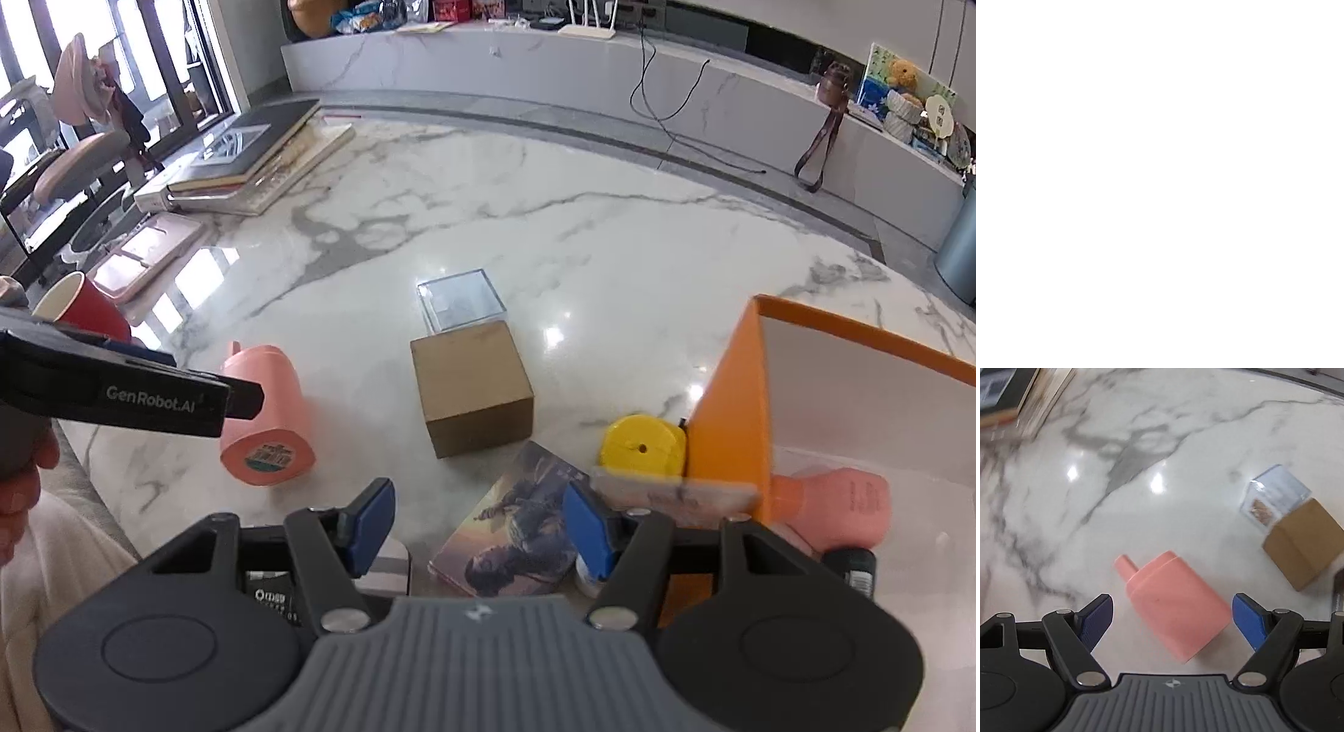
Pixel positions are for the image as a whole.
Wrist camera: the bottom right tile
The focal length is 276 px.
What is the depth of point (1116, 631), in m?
0.219
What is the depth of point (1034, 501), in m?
0.285
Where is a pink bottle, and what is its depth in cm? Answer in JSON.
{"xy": [1171, 604], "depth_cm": 17.4}
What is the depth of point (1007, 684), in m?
0.050
